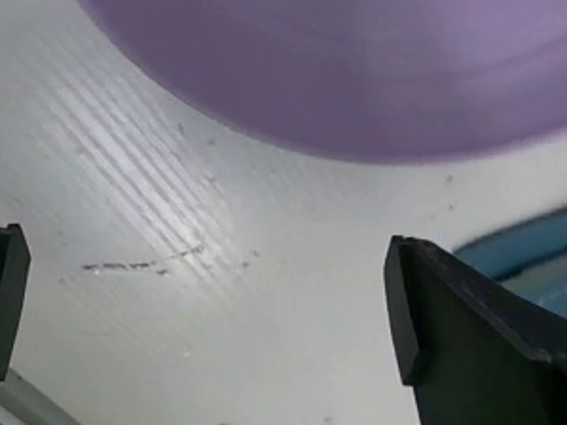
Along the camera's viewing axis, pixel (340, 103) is 0.215 m out.
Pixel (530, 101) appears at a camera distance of 0.223 m.
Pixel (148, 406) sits 0.300 m from the camera.
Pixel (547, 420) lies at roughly 0.084 m from the camera.
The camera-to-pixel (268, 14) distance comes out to 0.196 m.
